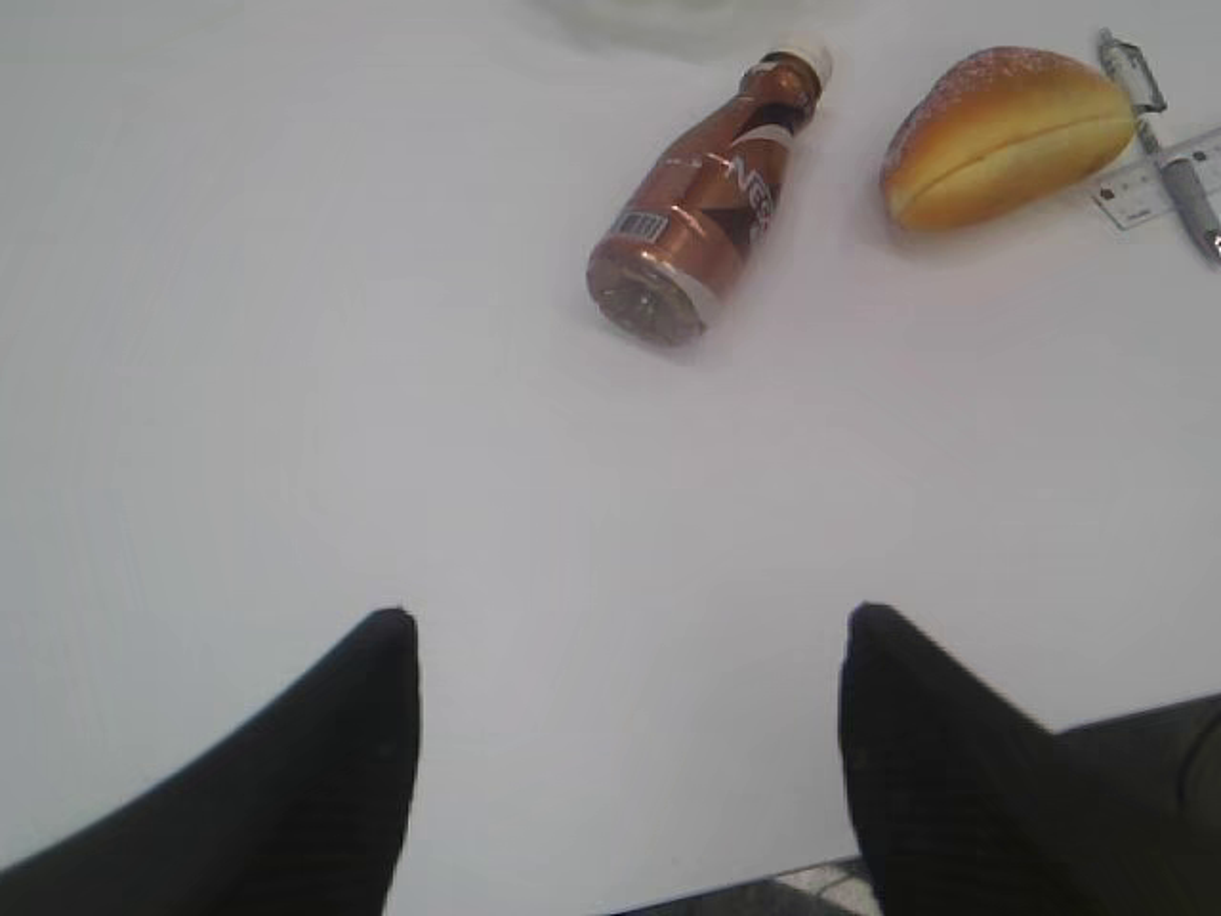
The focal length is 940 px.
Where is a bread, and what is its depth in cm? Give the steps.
Location: (1019, 123)
Opposite edges: (881, 179), (1109, 82)
Apparent size = √((1109 - 881)² + (179 - 82)²) = 248 px
Real size ≈ 10.4 cm
Depth = focal length × real size / apparent size = 940 × 10.4 / 248 = 39.4 cm
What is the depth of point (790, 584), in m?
0.362
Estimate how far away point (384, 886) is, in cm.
10.7
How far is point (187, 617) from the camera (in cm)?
37.9
